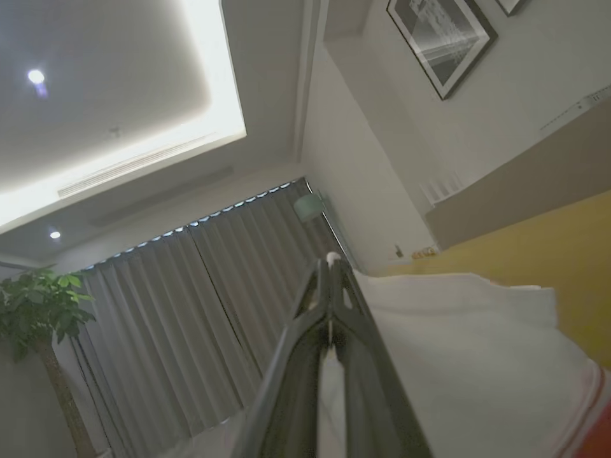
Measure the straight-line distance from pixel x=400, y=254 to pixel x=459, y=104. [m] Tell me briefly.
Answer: 1.09m
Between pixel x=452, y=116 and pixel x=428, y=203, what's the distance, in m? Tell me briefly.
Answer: About 0.48m apart.
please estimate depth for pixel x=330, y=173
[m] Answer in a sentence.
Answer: It's 3.00m away.
